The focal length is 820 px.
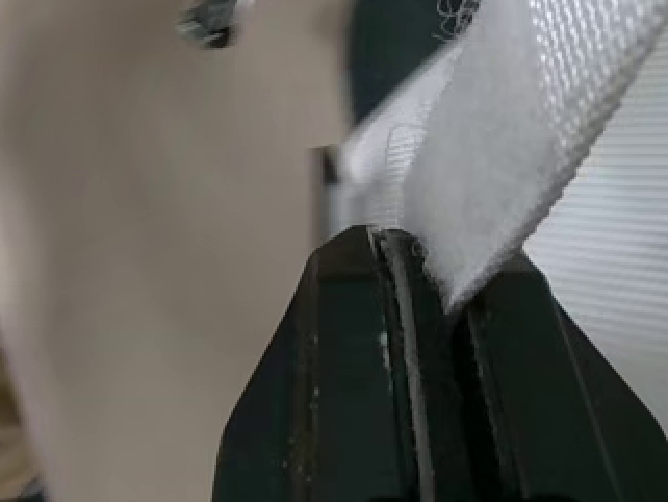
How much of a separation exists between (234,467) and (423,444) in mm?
14

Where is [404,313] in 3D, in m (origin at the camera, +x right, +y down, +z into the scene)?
(0.006, 0.005, 0.070)

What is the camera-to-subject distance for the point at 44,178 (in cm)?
31.8

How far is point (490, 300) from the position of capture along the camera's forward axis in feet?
0.227

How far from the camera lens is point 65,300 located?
300mm

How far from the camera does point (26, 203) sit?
1.061 feet

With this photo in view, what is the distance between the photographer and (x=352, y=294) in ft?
0.234

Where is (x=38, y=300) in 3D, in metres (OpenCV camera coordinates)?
(-0.111, 0.018, 0.310)

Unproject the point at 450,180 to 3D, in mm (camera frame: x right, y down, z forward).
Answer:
(11, -7, 74)

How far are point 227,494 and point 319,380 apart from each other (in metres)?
0.011

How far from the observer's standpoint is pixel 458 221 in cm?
7.2

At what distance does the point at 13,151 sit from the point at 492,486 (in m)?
0.315

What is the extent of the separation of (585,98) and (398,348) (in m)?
0.024

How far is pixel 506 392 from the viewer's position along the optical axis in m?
0.063

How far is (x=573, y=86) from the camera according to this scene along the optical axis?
59 mm

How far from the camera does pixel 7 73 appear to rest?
0.345 m
